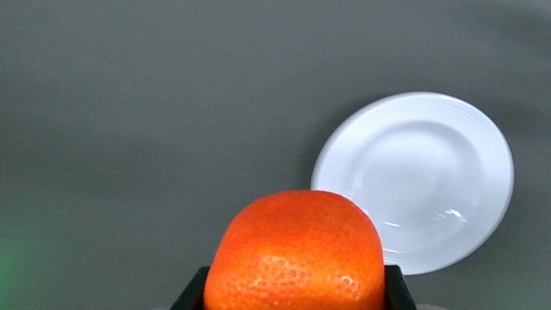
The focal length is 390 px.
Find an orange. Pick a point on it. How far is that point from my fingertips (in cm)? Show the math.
Where the fingertips would meet: pixel (300, 299), depth: about 16.4 cm
Orange: pixel (294, 291), depth: about 12.4 cm
Ahead = object depth - fingertip depth = 12.4 - 16.4 = -4.0 cm
Right of the fingertips: about 0.1 cm
Down from the fingertips: about -1.8 cm
Distance = sqrt(ahead^2 + right^2 + down^2) = sqrt((-4.0)^2 + 0.1^2 + (-1.8)^2) = 4.4 cm
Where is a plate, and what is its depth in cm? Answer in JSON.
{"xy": [421, 160], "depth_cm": 44.4}
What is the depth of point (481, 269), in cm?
50.9
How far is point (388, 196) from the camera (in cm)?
45.7
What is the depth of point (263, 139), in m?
0.432
